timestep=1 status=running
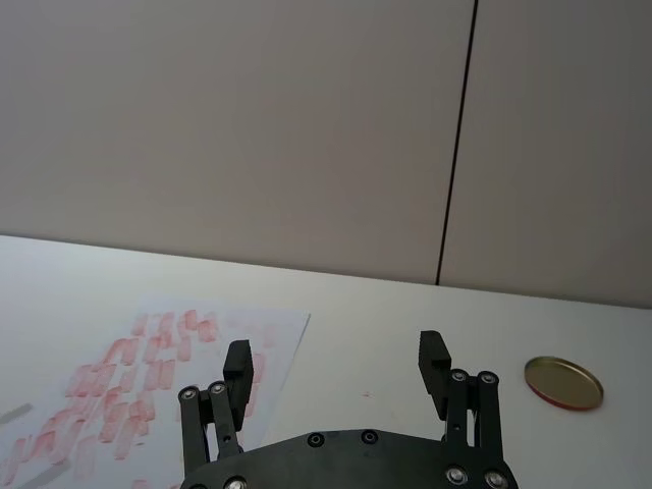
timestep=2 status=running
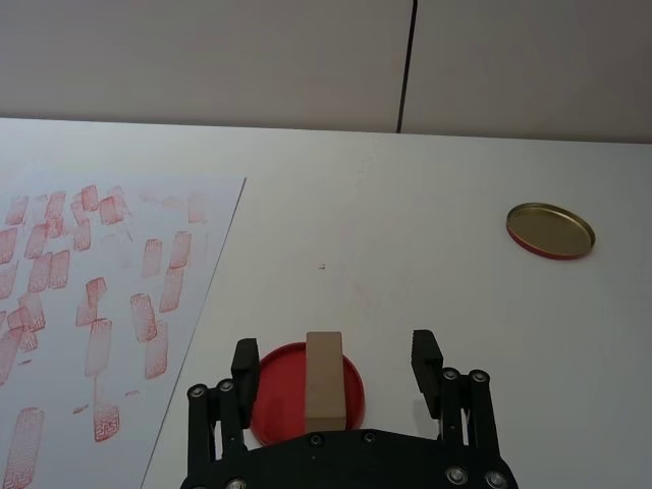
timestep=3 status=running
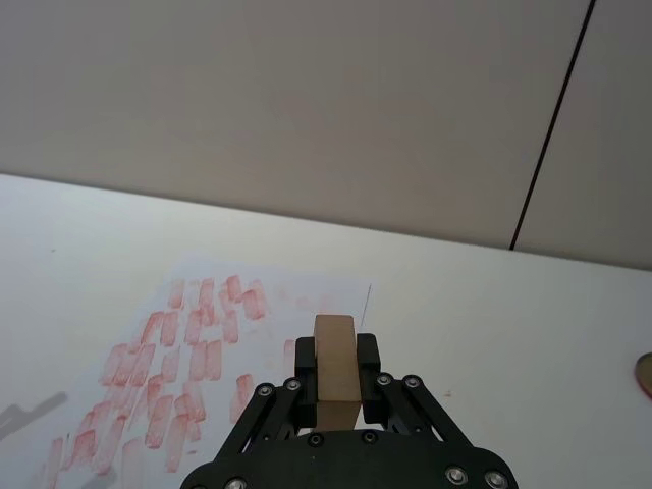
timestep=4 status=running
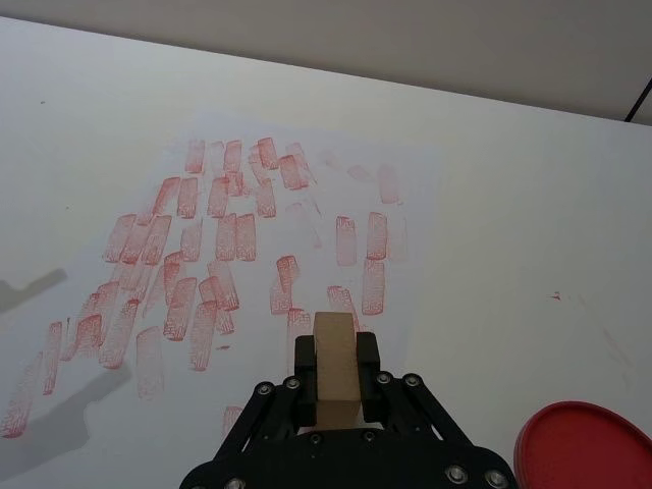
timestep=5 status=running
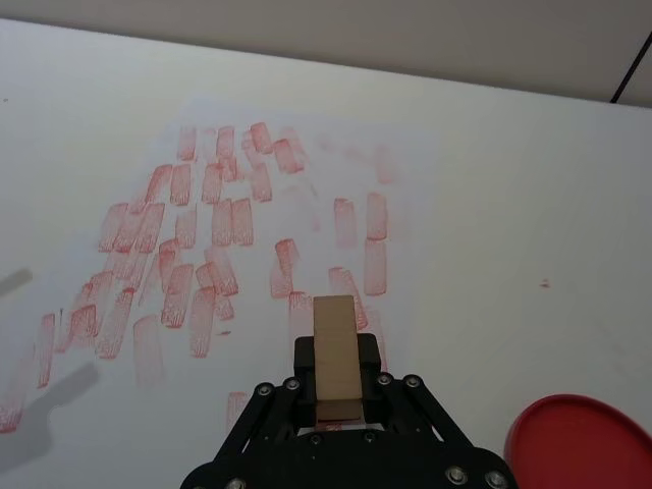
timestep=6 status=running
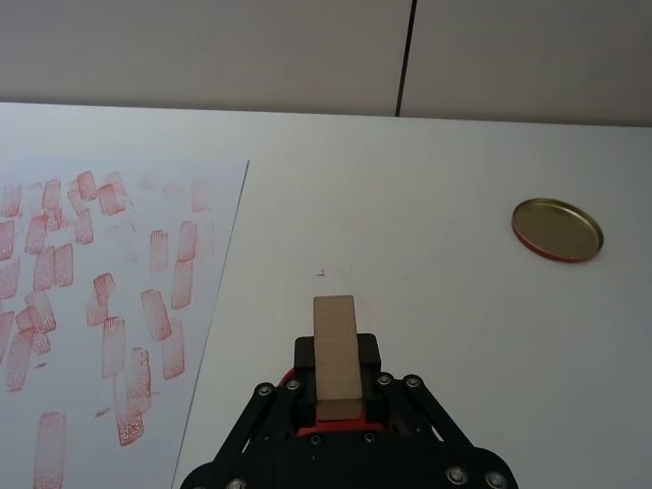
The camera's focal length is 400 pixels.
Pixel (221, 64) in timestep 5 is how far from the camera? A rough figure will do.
381 millimeters.
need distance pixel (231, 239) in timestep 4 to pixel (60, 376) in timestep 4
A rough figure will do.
121 millimeters.
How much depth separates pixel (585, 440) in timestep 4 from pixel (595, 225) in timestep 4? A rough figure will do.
89 millimeters.
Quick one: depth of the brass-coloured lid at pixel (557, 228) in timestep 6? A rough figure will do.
310 millimeters.
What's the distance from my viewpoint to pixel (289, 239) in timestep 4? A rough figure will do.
268 millimeters.
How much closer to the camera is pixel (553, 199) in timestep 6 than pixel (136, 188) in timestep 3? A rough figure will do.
231 millimeters.
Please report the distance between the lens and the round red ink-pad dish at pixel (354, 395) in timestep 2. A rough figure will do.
224 millimeters.
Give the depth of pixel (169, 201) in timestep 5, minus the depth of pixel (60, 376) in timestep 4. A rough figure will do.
65 millimeters.
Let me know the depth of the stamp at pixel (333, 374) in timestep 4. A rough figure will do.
158 millimeters.
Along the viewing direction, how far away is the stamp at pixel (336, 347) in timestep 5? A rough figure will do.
160 millimeters.
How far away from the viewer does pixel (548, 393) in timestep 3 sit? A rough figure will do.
319 millimeters.
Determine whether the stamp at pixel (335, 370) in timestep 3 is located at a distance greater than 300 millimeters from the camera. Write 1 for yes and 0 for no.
0
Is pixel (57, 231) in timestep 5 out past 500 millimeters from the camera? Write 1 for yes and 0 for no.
0
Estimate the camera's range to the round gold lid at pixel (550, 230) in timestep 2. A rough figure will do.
332 millimeters.
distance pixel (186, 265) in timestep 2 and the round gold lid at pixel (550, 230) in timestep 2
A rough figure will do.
295 millimeters.
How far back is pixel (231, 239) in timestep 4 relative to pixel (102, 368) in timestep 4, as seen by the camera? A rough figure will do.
56 millimeters.
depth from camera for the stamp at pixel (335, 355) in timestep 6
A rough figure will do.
160 millimeters.
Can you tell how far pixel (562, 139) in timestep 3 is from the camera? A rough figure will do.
391 millimeters.
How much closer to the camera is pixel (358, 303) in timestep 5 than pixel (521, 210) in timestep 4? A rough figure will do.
57 millimeters.
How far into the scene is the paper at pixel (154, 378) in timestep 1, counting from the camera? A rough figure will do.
390 millimeters.
